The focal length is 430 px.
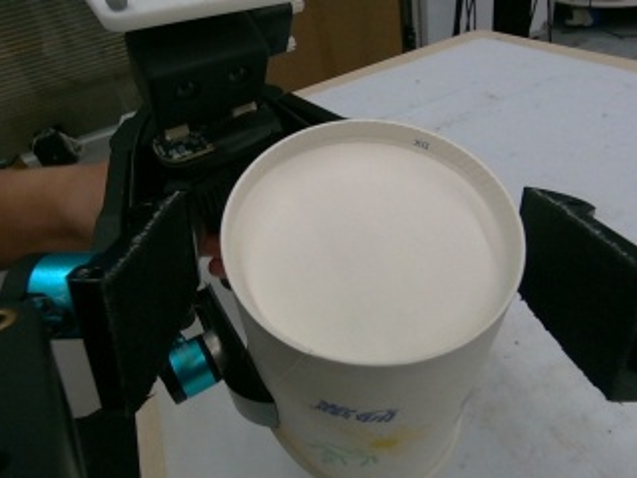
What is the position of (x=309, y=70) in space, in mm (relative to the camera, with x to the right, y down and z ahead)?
(-37, -709, 1818)

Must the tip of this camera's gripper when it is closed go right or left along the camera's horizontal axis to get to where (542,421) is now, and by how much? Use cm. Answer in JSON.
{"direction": "right", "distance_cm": 8.9}

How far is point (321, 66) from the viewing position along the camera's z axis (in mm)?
1826

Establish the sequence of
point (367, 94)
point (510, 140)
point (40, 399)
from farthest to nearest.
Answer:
1. point (367, 94)
2. point (510, 140)
3. point (40, 399)

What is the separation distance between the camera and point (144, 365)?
7.5cm

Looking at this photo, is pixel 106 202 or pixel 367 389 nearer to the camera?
pixel 367 389

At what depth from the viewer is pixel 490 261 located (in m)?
0.084

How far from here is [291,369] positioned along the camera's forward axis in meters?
0.080

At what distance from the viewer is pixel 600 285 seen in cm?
7.7

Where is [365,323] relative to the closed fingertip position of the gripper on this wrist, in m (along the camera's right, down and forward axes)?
(-0.001, 0.009, -0.033)

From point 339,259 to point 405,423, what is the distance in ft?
0.119

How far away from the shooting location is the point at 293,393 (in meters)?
0.087

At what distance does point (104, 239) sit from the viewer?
12.8 cm

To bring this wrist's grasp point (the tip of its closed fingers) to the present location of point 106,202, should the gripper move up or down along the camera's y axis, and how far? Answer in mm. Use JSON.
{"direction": "up", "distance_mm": 18}

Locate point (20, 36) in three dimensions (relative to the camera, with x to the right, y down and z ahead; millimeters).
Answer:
(-821, -558, 1187)

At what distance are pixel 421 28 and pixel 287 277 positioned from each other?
2062 mm

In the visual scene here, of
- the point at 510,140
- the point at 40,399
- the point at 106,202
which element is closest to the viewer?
the point at 40,399

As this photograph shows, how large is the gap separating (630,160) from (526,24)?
3.861 ft

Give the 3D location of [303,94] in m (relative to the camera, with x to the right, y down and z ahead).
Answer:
(-0.019, -0.190, 0.569)

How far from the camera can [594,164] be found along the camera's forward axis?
325 millimetres

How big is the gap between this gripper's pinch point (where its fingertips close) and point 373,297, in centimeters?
3.1

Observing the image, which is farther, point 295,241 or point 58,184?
point 58,184

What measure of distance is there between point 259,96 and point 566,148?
0.285 metres

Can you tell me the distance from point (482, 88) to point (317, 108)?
36.1 cm

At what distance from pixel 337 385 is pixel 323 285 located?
1.8cm

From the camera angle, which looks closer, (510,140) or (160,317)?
(160,317)

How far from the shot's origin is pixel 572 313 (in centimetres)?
8.3
